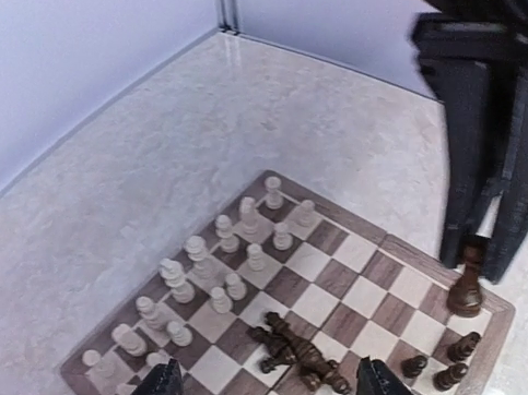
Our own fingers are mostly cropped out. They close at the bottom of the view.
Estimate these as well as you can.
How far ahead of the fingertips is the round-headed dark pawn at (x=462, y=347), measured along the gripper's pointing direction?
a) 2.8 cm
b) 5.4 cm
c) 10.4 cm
c
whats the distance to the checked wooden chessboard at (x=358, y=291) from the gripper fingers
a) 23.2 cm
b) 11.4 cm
a
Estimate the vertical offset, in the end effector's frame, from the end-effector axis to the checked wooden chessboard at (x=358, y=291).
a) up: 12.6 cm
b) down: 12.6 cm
b
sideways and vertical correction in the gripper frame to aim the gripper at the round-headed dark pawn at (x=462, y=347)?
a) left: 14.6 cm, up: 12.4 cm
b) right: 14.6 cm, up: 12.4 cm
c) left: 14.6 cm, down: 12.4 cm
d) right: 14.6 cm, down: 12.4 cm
d
